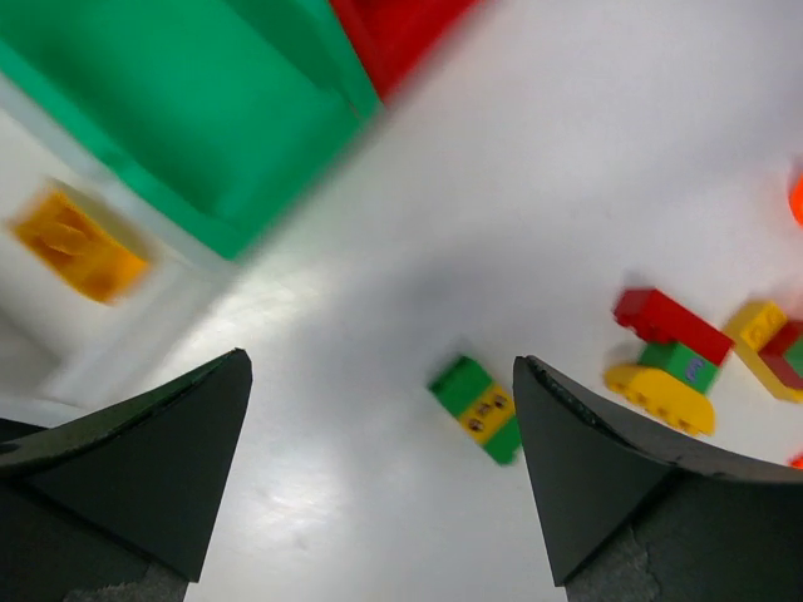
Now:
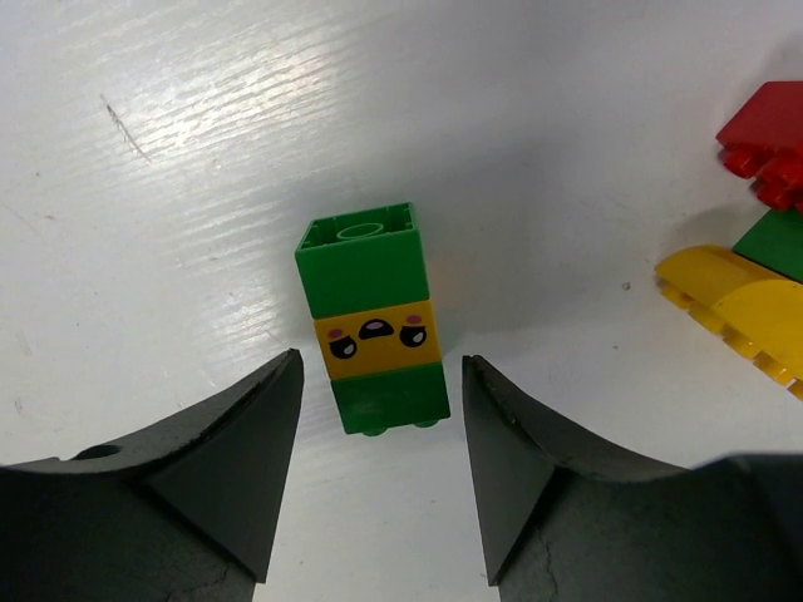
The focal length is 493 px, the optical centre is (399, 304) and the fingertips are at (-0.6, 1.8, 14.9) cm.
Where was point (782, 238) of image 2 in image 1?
[658, 355]
